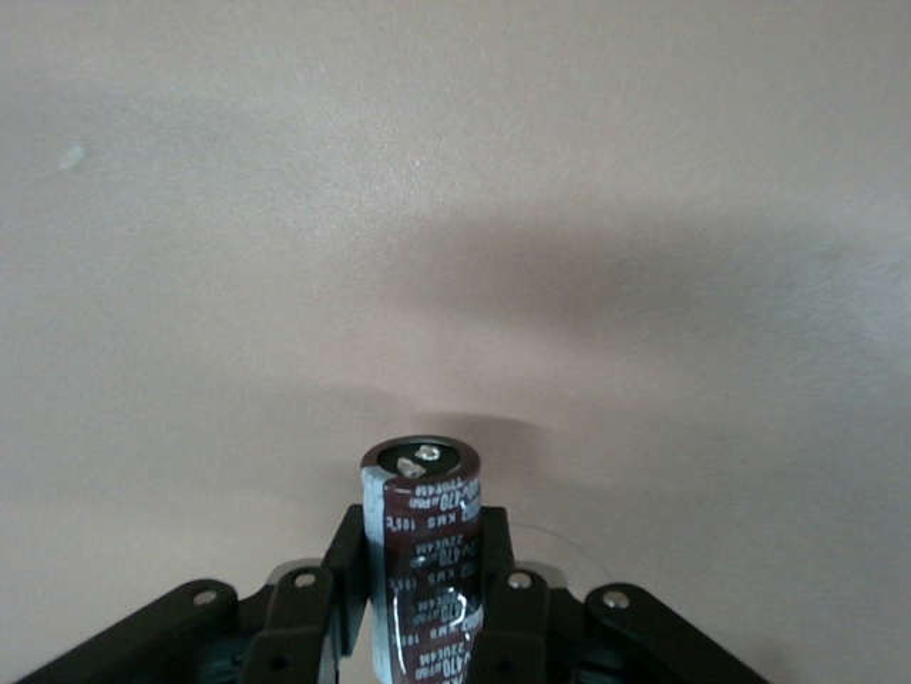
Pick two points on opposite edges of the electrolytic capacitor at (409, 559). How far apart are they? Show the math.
Actual span ≈ 2.6 cm
Opposite edges: (371, 561), (479, 558)
Apparent span = sqrt((479 - 371)^2 + (561 - 558)^2) = 108 px
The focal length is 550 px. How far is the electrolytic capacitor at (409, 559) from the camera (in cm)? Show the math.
Depth = focal length * actual span / apparent span = 550 * 2.6 / 108 = 13.2 cm
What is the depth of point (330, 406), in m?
0.184
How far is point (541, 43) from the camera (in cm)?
15.5
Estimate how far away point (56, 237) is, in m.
0.181
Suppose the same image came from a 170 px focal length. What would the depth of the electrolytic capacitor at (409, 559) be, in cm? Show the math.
Depth = focal length * actual span / apparent span = 170 * 2.6 / 108 = 4.1 cm
